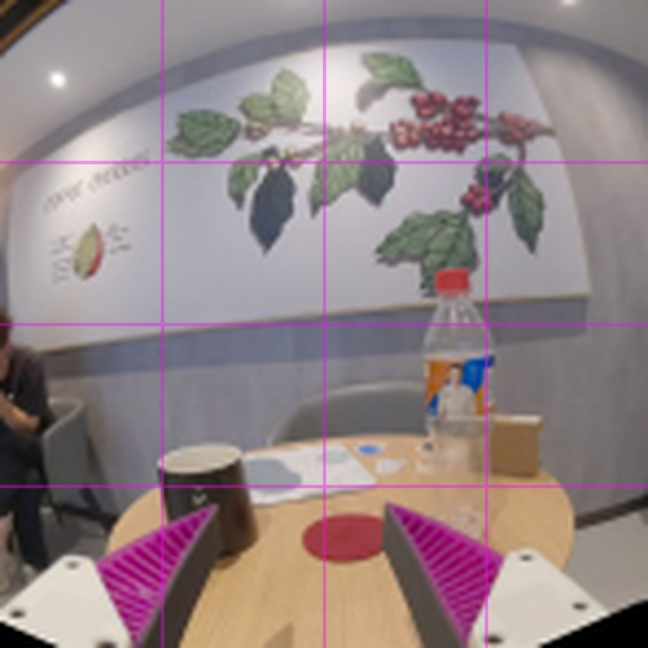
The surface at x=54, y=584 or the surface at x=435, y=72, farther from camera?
surface at x=435, y=72
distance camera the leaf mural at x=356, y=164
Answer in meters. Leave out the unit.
1.41
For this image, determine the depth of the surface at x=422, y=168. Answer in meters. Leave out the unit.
1.37
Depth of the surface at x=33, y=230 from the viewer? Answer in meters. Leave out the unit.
1.71
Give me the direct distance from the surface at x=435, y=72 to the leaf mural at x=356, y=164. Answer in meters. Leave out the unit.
0.60
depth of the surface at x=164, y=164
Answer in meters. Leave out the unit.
1.54
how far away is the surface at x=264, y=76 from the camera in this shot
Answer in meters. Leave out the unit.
1.45
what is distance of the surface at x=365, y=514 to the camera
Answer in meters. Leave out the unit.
0.40
